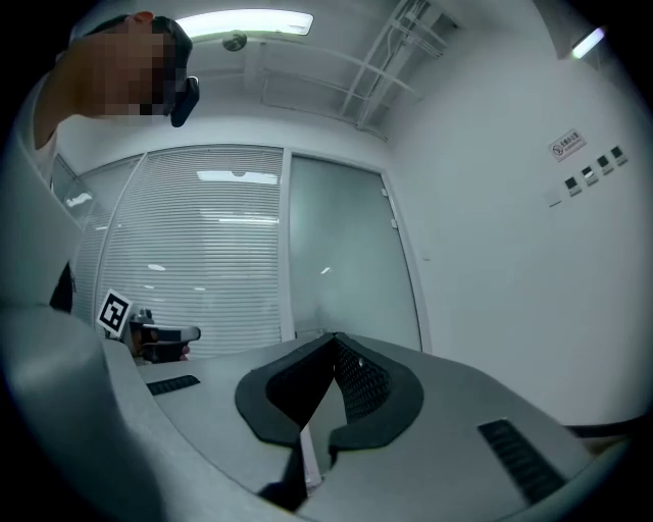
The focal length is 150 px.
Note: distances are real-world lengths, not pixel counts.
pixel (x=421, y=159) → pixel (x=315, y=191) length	1066 millimeters
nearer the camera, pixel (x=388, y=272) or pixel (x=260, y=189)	Pixel (x=260, y=189)
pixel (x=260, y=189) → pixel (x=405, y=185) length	1338 millimeters
